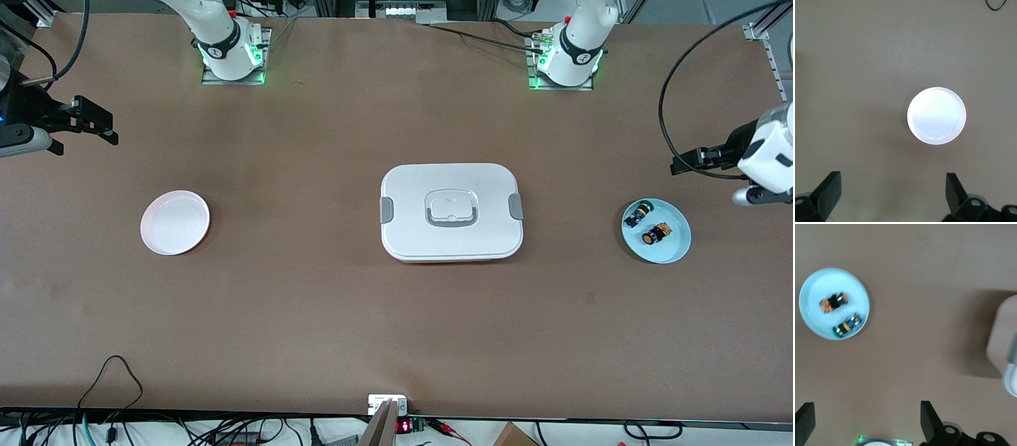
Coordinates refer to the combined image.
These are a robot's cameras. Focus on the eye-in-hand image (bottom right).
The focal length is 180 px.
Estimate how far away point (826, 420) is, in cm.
61.7
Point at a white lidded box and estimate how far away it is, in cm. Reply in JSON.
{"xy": [1008, 349], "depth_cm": 37.3}
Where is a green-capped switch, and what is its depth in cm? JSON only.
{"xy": [847, 325], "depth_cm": 46.0}
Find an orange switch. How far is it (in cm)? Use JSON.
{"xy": [833, 302], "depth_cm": 45.0}
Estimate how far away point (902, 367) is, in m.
0.54
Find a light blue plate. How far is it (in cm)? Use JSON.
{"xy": [814, 319], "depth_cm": 49.0}
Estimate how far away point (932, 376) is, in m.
0.54
